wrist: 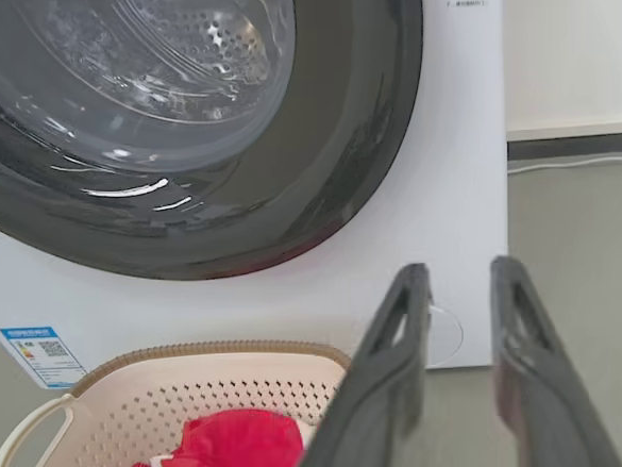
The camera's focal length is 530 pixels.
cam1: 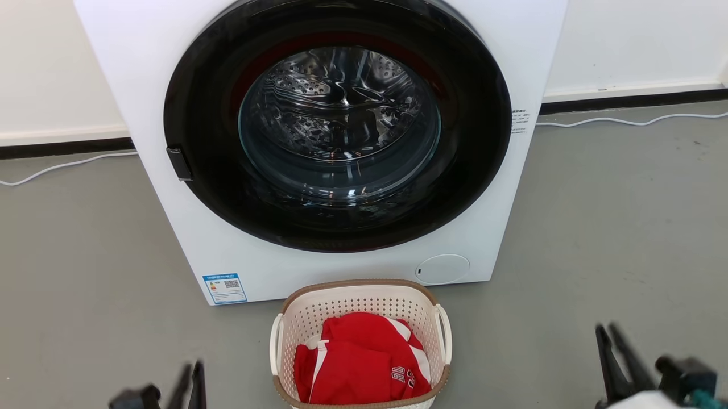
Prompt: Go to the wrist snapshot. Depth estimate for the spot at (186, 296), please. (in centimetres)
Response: About 64.3 cm from the camera.

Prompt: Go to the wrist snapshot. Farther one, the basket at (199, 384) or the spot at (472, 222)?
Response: It's the basket at (199, 384).

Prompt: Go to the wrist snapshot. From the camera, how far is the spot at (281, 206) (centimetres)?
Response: That's 47.6 cm.

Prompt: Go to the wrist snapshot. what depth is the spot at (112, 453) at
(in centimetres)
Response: Looks like 62.5 cm.

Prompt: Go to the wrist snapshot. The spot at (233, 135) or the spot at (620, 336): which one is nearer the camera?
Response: Going with the spot at (233, 135).

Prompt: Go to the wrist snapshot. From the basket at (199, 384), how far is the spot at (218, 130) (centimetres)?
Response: Estimated: 27.6 cm.

